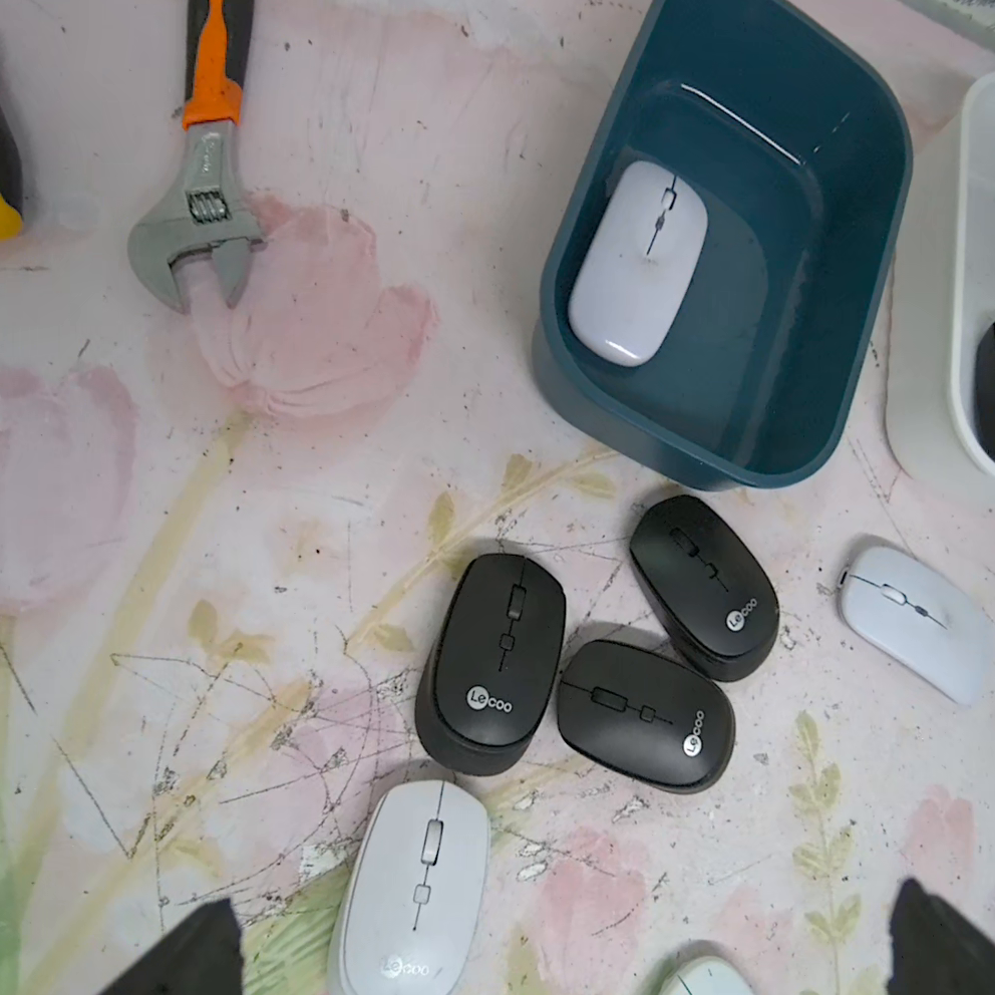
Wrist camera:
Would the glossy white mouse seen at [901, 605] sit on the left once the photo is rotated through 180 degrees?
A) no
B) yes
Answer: B) yes
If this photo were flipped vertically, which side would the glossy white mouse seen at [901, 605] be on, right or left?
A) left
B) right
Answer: B) right
